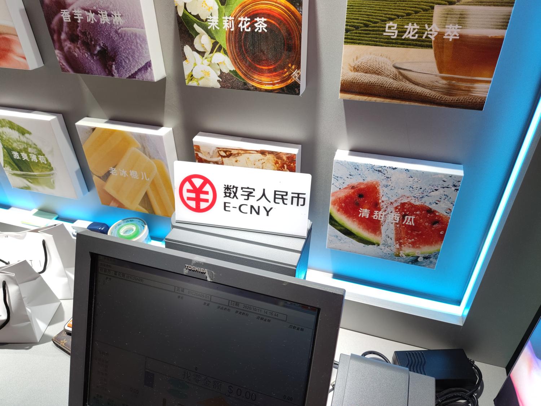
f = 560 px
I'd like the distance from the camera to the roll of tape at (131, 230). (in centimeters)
112.1 cm.
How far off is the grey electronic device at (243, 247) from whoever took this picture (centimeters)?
88.7 cm.
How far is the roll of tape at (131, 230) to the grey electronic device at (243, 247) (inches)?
13.1 in.
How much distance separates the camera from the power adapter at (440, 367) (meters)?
0.946 m.
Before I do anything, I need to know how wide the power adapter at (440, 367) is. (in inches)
2.8 in.
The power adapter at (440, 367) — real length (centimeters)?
14.8 cm.
